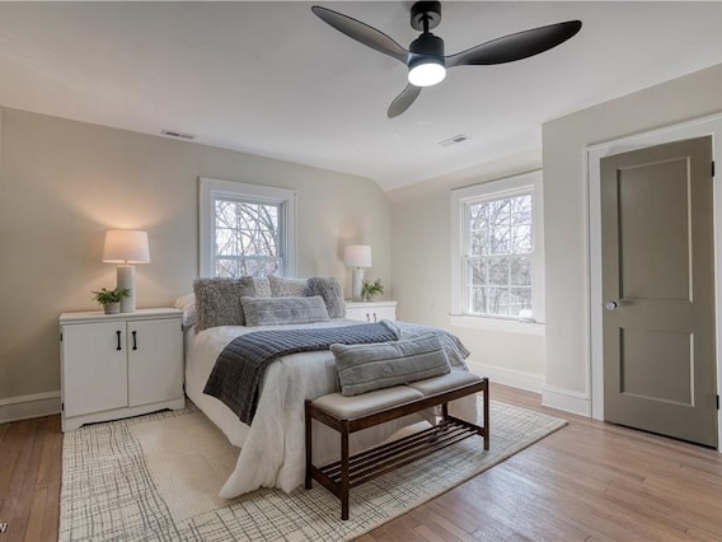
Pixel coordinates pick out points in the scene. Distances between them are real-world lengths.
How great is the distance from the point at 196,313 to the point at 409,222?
10.2 feet

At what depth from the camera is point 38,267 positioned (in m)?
3.07

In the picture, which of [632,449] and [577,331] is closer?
[632,449]

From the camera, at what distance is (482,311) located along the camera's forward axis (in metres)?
4.52

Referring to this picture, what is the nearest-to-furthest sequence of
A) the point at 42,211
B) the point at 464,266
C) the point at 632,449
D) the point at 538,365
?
the point at 632,449 → the point at 42,211 → the point at 538,365 → the point at 464,266

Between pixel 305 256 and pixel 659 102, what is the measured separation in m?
3.51

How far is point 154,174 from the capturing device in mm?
3630

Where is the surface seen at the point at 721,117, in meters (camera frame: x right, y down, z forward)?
(2.33, -0.99, 2.59)

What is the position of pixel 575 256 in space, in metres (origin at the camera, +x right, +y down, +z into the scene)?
(1.78, -0.12, 3.28)

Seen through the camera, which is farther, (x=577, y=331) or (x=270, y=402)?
(x=577, y=331)

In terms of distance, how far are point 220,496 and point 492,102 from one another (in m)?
3.25

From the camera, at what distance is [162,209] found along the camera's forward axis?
3671 mm

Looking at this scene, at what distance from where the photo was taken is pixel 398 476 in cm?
221

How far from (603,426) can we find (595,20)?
2740mm

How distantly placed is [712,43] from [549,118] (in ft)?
3.56

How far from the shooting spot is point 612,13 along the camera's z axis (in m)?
2.10

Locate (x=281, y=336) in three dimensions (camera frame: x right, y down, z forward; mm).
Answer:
(-532, 436, 2518)

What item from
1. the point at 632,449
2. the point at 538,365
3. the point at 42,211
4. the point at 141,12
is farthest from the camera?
the point at 538,365

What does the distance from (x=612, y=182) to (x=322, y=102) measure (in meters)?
2.34

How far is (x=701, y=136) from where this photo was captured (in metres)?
2.67

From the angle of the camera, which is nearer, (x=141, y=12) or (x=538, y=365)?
(x=141, y=12)

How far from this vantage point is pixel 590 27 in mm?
2207

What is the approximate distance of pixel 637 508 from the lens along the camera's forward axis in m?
1.96
